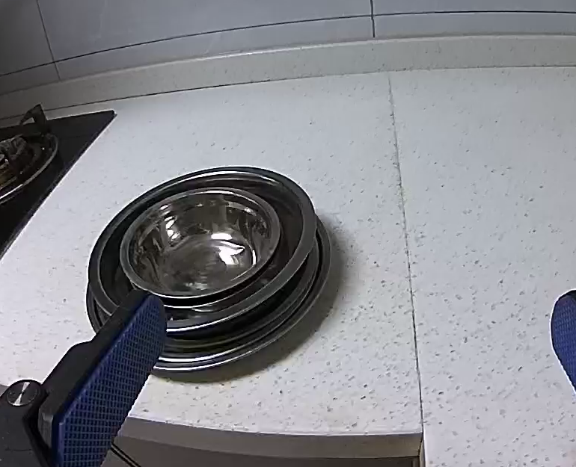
range to the point at (x=570, y=205) (inches): 14.2
sensor-to-point at (x=37, y=33) distance (inches): 27.2
Euclidean distance the point at (x=570, y=205) to the point at (x=442, y=266) (inches): 5.7
